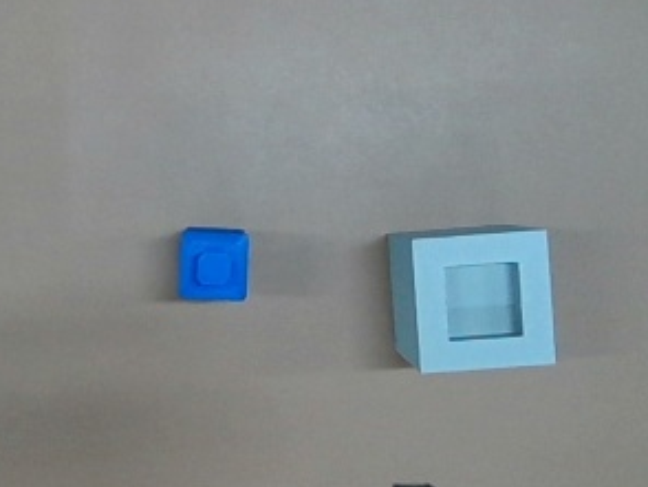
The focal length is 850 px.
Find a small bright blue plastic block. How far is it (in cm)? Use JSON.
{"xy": [214, 261], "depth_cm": 57.5}
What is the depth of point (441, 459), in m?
0.65
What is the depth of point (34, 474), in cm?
65.1
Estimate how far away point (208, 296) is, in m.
0.58
